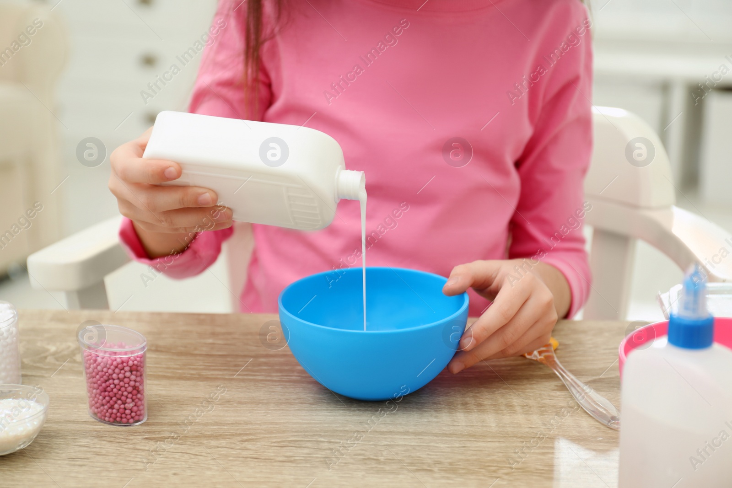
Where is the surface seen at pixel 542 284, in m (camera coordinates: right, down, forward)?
(0.17, 0.04, 0.62)

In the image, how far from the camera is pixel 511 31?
80 centimetres

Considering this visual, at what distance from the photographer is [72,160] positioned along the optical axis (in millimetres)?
3555

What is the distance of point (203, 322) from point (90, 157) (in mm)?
2509

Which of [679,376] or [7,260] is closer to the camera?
[679,376]

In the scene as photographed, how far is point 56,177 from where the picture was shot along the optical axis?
2268 millimetres

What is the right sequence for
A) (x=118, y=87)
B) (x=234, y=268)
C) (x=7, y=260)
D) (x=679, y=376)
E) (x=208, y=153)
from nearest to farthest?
(x=679, y=376) < (x=208, y=153) < (x=234, y=268) < (x=7, y=260) < (x=118, y=87)

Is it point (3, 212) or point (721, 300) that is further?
point (3, 212)

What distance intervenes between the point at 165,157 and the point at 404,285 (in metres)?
0.27

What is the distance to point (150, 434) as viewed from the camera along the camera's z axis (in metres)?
0.50

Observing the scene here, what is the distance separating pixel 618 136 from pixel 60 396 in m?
0.83

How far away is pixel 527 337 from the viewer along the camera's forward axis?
609 mm

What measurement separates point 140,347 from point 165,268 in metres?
0.27

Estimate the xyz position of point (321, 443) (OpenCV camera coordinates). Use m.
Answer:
(-0.03, 0.15, 0.49)

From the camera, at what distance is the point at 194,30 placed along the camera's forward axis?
3.21m

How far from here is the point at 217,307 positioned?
2047mm

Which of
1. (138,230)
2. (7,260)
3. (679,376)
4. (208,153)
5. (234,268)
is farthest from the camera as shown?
(7,260)

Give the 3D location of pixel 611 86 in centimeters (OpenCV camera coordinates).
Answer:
(121, -77, 320)

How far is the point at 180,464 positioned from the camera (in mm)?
463

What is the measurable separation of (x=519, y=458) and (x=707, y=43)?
10.9 ft

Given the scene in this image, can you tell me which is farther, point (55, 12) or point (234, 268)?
point (55, 12)

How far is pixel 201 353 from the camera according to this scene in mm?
631

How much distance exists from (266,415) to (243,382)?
0.20ft
